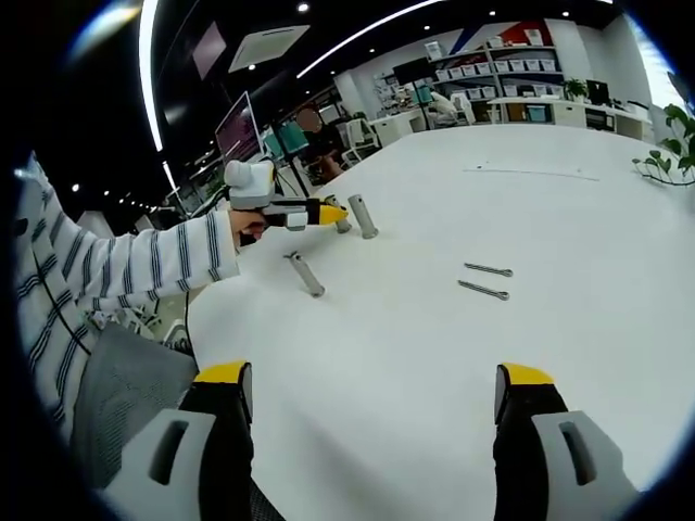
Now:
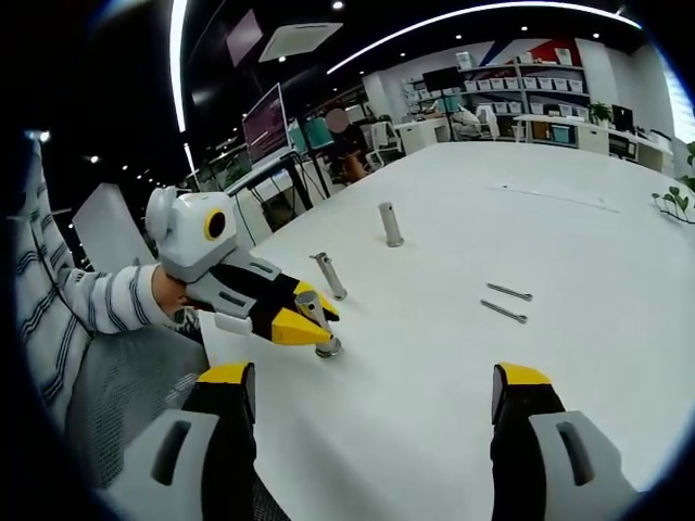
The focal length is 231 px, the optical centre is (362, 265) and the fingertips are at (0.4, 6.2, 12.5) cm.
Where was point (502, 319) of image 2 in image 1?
[482, 297]
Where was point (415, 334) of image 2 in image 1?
[395, 323]
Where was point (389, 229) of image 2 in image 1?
[362, 221]
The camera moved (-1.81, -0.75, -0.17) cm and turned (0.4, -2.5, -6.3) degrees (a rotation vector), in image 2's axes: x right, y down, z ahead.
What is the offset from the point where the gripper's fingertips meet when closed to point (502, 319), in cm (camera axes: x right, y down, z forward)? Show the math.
Same point in image 1: (482, 297)
Lens distortion: too large to triangulate
Depth by eye ~ 18.1 cm
Right of the camera ~ 12.9 cm
Down from the camera ~ 5.0 cm
From the fingertips = (right, down, depth) - fingertips = (12.9, 5.0, 18.1) - (0.4, 6.2, 12.5) = (12.5, -1.2, 5.6) cm
Between the fingers? no
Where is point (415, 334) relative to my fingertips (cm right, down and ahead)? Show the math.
Same point in image 1: (395, 323)
Lens distortion: too large to triangulate
Depth by eye ~ 20.5 cm
Right of the camera ~ 4.9 cm
Down from the camera ~ 6.5 cm
From the fingertips = (right, down, depth) - fingertips = (4.9, 6.5, 20.5) - (0.4, 6.2, 12.5) = (4.5, 0.3, 8.0) cm
Between the fingers? no
